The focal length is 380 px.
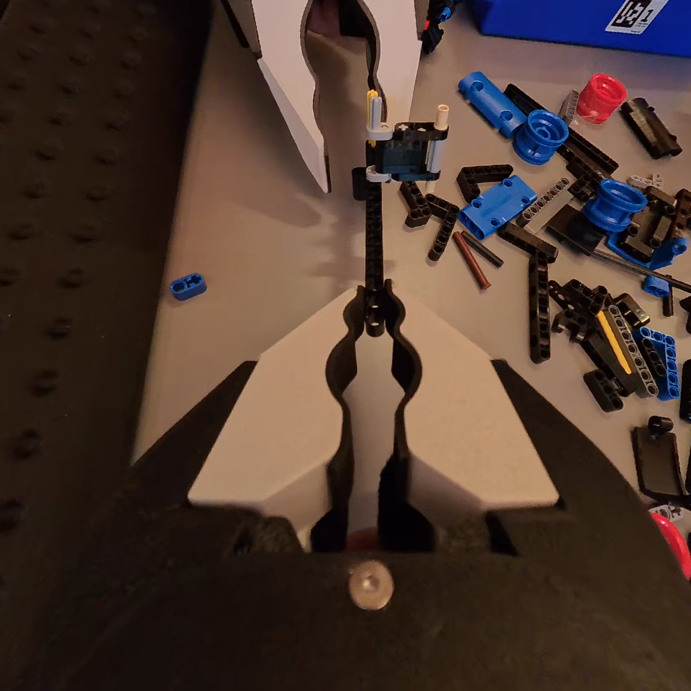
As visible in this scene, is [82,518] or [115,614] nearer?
[115,614]

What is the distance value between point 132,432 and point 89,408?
0.061 feet

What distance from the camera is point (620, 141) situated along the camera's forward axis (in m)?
0.274

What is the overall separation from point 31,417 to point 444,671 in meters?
0.159

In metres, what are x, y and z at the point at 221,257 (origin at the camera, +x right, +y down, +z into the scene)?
(-0.063, -0.047, 0.198)

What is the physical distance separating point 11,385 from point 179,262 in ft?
0.270

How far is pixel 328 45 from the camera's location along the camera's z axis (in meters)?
0.263

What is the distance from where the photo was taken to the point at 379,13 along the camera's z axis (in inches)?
6.27

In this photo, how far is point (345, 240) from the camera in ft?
0.693

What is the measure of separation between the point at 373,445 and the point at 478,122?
241mm

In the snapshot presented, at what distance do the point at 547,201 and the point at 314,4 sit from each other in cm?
17.8

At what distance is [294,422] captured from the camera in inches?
3.14

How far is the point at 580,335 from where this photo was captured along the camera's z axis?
7.92 inches

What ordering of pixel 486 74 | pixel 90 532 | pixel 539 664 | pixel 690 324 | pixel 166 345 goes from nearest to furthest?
pixel 539 664
pixel 90 532
pixel 166 345
pixel 690 324
pixel 486 74

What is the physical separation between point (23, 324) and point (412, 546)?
0.586 feet

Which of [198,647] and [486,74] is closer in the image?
[198,647]

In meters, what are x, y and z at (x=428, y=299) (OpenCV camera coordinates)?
(0.048, -0.027, 0.206)

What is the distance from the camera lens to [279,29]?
0.159 meters

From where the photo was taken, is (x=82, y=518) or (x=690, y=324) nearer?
(x=82, y=518)

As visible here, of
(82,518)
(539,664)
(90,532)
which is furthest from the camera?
(82,518)

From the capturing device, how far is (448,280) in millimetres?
211

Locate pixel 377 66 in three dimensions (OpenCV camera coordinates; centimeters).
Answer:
(1.6, -13.2, 16.8)

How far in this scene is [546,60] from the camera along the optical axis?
0.295 m
